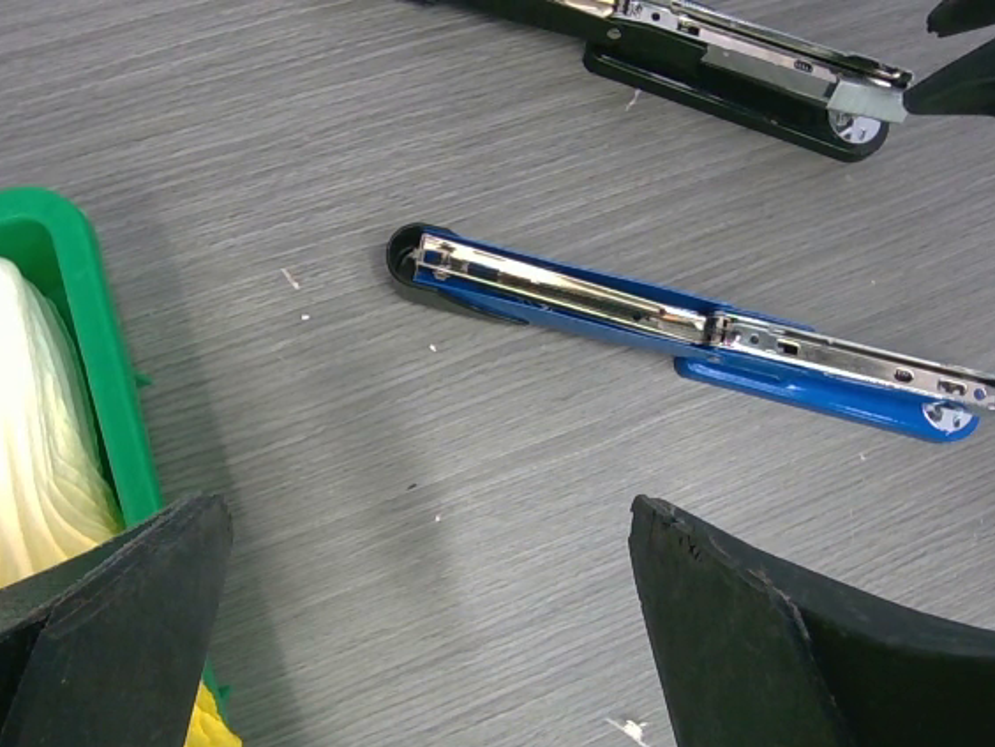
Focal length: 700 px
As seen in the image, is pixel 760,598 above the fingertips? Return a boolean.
False.
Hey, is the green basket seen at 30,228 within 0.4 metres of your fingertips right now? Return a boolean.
True
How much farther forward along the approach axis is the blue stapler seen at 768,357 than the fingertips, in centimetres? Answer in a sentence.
Along the gripper's pointing direction, the blue stapler seen at 768,357 lies ahead of the fingertips by 12.7 centimetres.
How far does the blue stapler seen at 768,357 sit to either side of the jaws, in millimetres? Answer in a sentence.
Measured sideways from the fingers, the position of the blue stapler seen at 768,357 is 142 millimetres to the right.
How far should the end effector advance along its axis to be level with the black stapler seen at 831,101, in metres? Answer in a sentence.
The remaining forward travel before the fingers are even with the black stapler seen at 831,101 is 0.226 metres.
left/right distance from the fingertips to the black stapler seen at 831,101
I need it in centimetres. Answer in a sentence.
Taken left-right from the claw, the black stapler seen at 831,101 is located 18.0 centimetres to the right.
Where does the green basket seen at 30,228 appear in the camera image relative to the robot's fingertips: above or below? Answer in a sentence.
In the camera image, the green basket seen at 30,228 is above the robot's fingertips.
